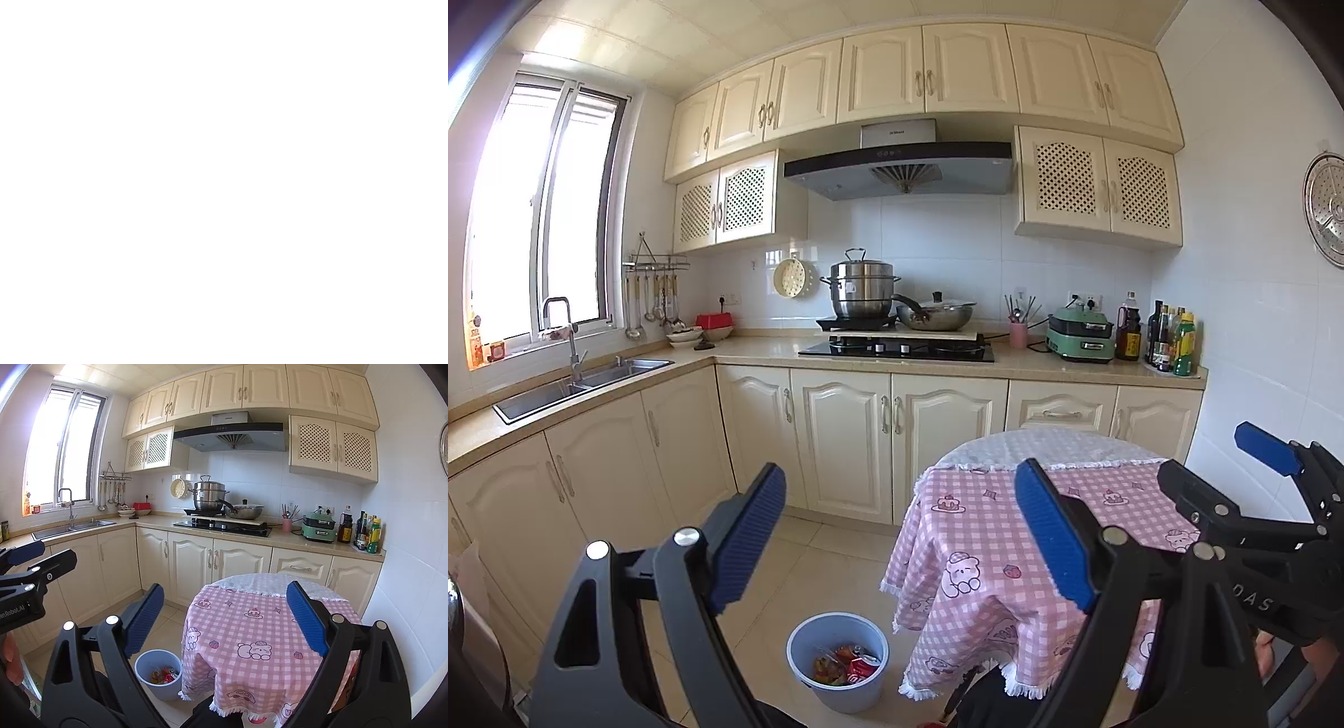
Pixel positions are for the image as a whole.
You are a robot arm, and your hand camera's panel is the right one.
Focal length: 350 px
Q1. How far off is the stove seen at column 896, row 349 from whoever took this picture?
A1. 1.317 meters

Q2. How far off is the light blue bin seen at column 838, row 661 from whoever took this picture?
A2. 0.674 meters

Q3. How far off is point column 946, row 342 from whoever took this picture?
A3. 1.416 meters

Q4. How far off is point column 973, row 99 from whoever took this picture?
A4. 1.001 meters

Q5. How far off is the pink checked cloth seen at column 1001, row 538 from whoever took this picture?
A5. 0.444 meters

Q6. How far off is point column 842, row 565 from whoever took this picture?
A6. 1.224 meters

